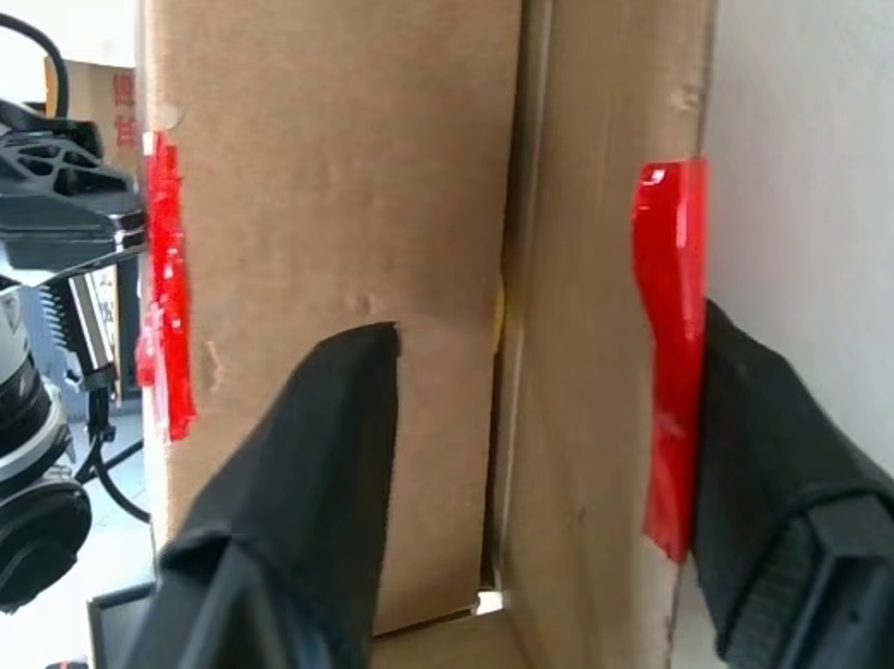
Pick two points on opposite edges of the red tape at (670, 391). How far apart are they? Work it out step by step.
True span ≈ 4.3 cm
Opposite edges: (670, 163), (670, 556)
Span in pixels = 556 − 163 = 393 px
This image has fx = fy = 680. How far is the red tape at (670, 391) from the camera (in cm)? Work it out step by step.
Depth = focal length × true span ÷ span in pixels = 680 × 4.3 ÷ 393 = 7.4 cm
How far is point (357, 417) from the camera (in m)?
0.074
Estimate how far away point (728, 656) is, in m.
0.069
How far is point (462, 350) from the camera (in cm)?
13.2
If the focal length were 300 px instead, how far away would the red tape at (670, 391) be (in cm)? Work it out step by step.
Depth = focal length × true span ÷ span in pixels = 300 × 4.3 ÷ 393 = 3.3 cm
